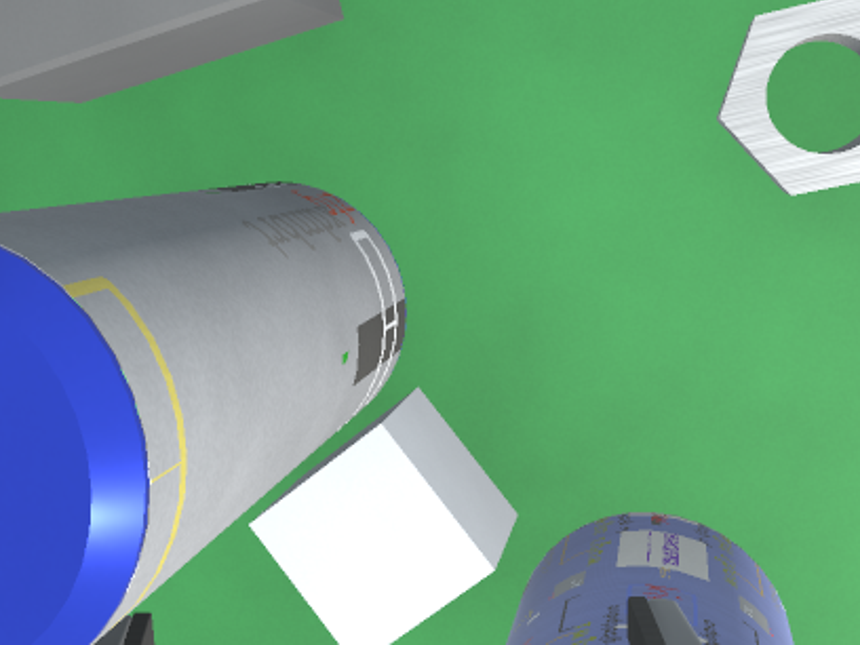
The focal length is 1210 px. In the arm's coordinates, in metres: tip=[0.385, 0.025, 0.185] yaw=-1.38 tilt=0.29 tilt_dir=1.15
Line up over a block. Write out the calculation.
Block: pixel (388, 525)
Going straight down, the gripper lands at: (492, 447)
Offset right in the picture ≈ -0.014 m
Offset up in the picture ≈ -0.008 m
Picture right, in the arm's axes = (cos(yaw), sin(yaw)) = (cos(-1.38), sin(-1.38)) = (0.190, -0.982)
Picture up, in the arm's axes = (-sin(yaw), cos(yaw)) = (0.982, 0.190)
Move = offset right × picture right + offset up × picture up = -0.014 × (0.190, -0.982) + (-0.008) × (0.982, 0.190) = (-0.011, 0.012) m
New position = tip + move = (0.385, 0.025) + (-0.011, 0.012) = (0.374, 0.037) m
Length of the move = √((-0.011)² + 0.012²) = 0.016 m
Lined up before moving (within 0.02 m)? 0.016 < 0.02, so yes
